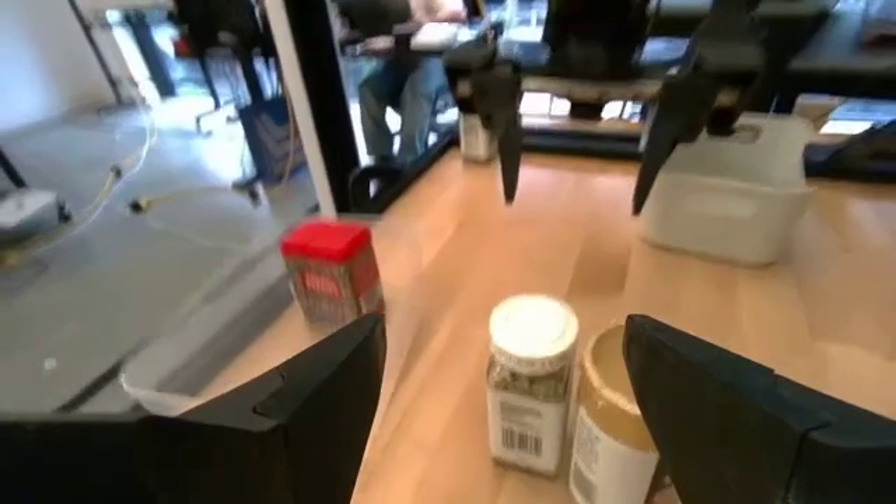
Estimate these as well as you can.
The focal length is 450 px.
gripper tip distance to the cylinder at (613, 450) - 11.9 centimeters
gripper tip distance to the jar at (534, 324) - 12.4 centimeters
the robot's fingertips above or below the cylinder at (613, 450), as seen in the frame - above
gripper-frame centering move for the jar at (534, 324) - right: 3.1 centimeters / down: 5.5 centimeters
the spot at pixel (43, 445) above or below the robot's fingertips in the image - below
